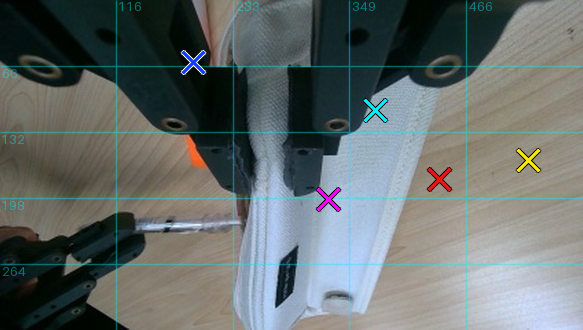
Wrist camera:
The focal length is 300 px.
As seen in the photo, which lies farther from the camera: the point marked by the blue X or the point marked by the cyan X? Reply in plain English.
Depth comparison of the point marked by the blue X and the point marked by the cyan X: the farther is the point marked by the cyan X.
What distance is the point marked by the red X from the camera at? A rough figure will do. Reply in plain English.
In this image, the depth of the point marked by the red X is roughly 191 mm.
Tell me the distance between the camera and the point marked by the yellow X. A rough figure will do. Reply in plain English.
Seen from the camera, the point marked by the yellow X lies at a depth of 170 mm.
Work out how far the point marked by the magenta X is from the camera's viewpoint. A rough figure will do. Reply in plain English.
The distance from the camera to the point marked by the magenta X is 201 mm.
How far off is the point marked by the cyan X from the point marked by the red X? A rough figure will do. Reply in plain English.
The straight-line distance between the point marked by the red X and the point marked by the cyan X is 66 mm.
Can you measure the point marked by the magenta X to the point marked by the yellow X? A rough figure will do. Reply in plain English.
Taking depth into account, the point marked by the magenta X and the point marked by the yellow X are 119 mm apart.
